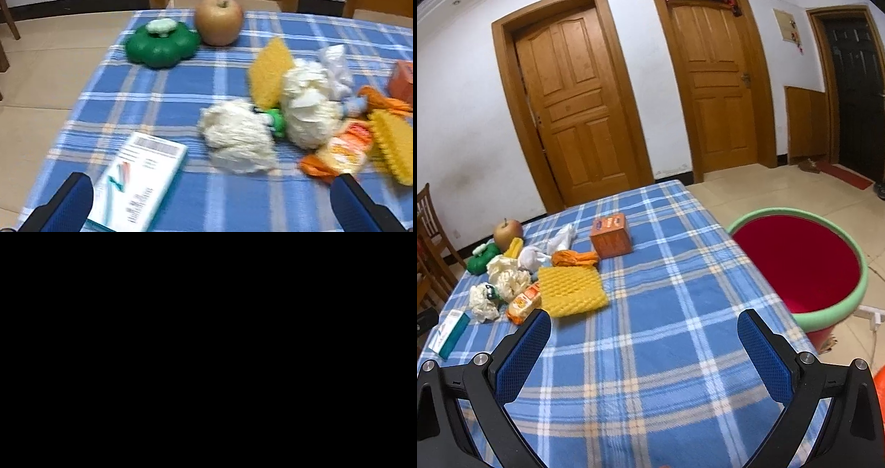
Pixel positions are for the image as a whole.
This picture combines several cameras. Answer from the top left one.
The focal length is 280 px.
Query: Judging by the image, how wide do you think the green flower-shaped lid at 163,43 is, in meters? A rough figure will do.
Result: 0.09 meters.
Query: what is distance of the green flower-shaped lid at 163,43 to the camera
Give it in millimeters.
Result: 336 millimeters.
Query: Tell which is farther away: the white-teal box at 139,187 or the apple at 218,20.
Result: The apple.
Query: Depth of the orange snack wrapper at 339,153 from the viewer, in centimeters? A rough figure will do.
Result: 21 centimeters.
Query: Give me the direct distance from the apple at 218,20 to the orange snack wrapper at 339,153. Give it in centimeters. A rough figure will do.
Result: 22 centimeters.
